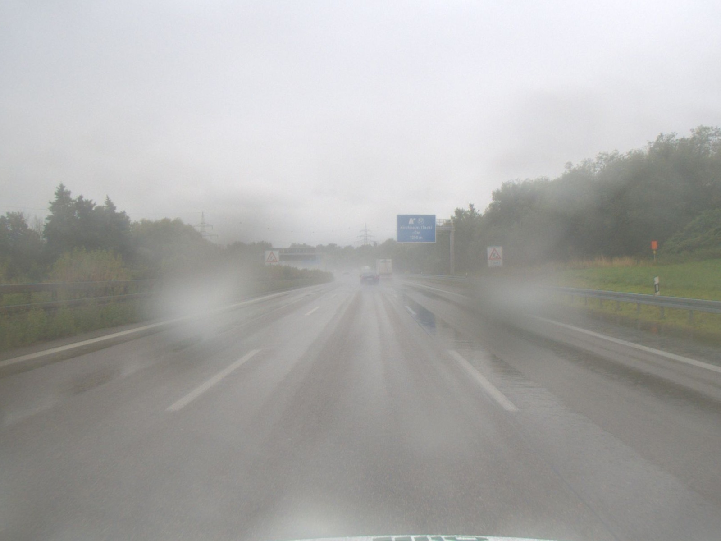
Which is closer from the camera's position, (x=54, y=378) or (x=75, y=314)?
(x=54, y=378)

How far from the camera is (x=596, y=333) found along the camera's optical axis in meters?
17.6

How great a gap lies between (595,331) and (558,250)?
1643 inches

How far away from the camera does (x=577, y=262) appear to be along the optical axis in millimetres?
58228

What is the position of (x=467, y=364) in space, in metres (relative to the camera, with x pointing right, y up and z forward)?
(8.84, -7.33, 59.56)

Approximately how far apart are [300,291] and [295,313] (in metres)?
1.88

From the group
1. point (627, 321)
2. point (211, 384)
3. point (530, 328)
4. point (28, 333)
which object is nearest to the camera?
point (211, 384)

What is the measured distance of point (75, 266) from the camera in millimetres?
20165

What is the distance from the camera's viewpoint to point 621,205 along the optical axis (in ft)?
218

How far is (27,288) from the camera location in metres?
16.2

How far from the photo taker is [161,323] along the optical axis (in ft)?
67.9

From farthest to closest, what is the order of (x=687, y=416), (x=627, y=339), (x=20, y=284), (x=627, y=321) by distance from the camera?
(x=627, y=321) > (x=20, y=284) > (x=627, y=339) > (x=687, y=416)

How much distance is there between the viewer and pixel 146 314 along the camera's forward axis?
74.3 ft

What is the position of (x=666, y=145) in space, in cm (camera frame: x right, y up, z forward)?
(2818, 1096, 6583)

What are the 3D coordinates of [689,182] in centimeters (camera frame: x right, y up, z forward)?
(2790, 707, 6051)

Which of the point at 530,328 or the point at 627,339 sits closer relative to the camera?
the point at 627,339

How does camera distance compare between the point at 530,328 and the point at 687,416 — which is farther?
the point at 530,328

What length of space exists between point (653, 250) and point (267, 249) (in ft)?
106

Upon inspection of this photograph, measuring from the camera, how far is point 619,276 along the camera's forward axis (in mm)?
40692

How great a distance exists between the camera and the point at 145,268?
26453 mm

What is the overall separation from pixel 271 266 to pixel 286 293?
260 centimetres

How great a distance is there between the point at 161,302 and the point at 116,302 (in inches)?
166

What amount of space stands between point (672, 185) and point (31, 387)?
61279 millimetres
